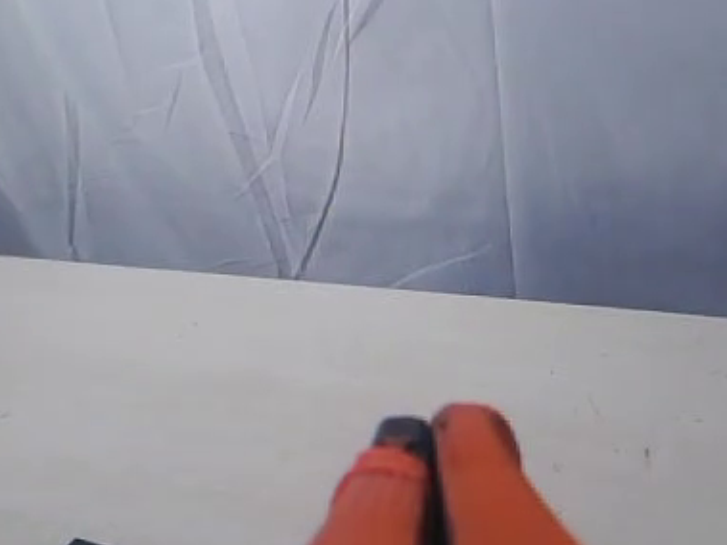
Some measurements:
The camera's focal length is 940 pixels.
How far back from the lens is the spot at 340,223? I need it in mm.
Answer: 992 millimetres
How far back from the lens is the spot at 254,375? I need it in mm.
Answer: 736 millimetres
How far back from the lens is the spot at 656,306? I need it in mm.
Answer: 873 millimetres
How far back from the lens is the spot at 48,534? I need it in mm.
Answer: 604 millimetres
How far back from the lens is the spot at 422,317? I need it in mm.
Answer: 782 millimetres
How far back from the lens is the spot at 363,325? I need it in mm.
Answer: 781 millimetres
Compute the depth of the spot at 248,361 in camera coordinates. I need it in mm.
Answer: 755 millimetres
